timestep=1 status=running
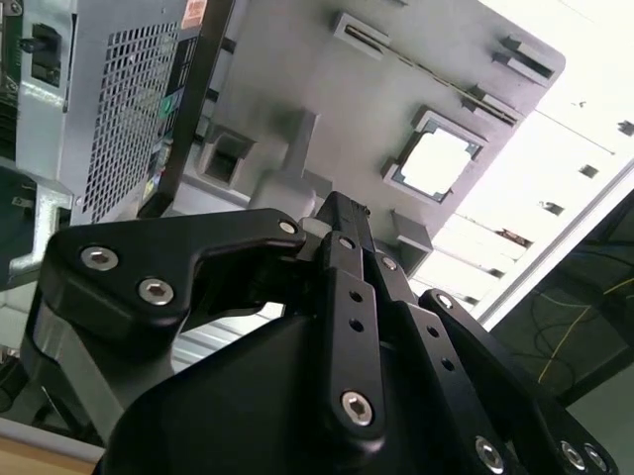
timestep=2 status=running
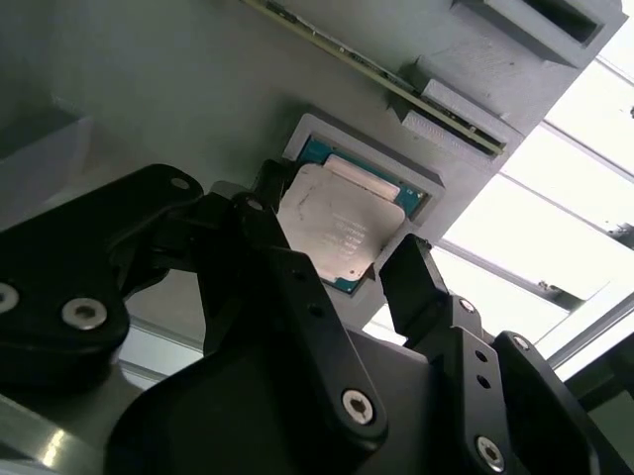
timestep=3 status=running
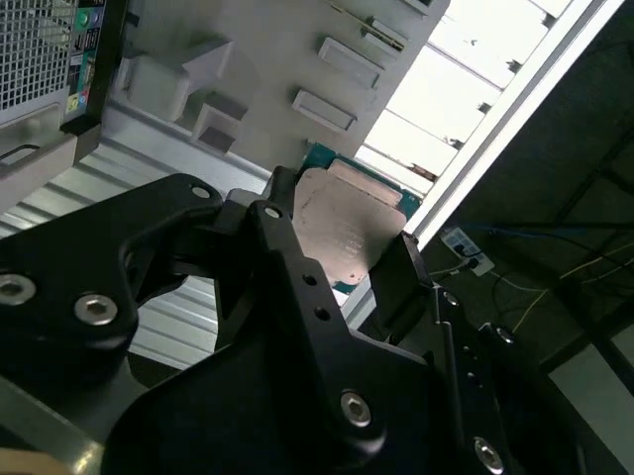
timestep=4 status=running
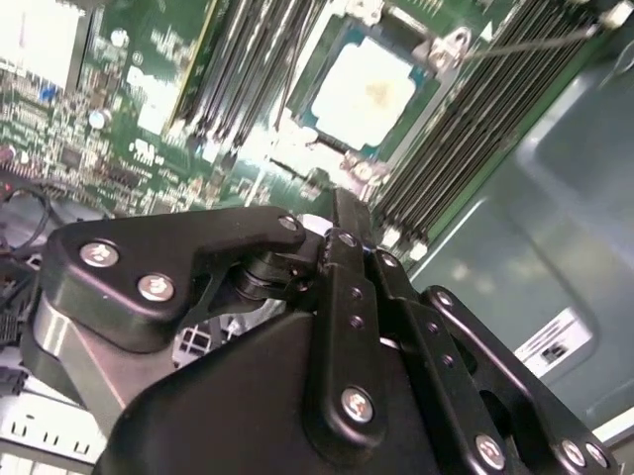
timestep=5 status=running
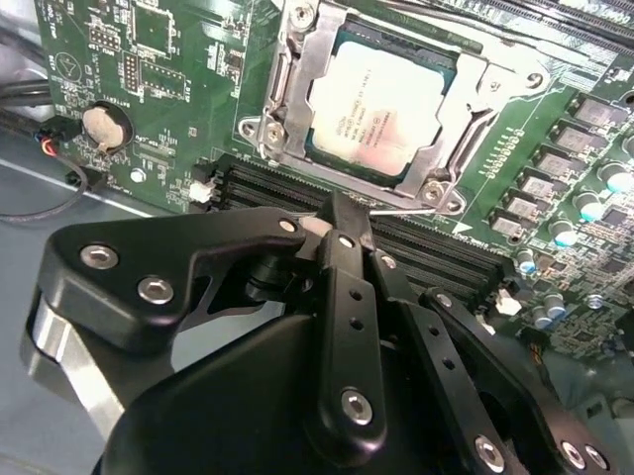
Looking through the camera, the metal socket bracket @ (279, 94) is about 0.15 meters away.
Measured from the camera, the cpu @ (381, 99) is 0.14 meters away.
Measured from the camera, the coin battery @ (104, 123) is 0.18 meters away.
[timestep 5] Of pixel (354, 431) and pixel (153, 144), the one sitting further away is pixel (153, 144).
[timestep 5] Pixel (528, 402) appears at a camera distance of 0.09 meters.
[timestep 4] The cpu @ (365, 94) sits 0.20 meters from the camera.
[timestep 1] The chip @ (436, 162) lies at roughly 0.30 meters from the camera.
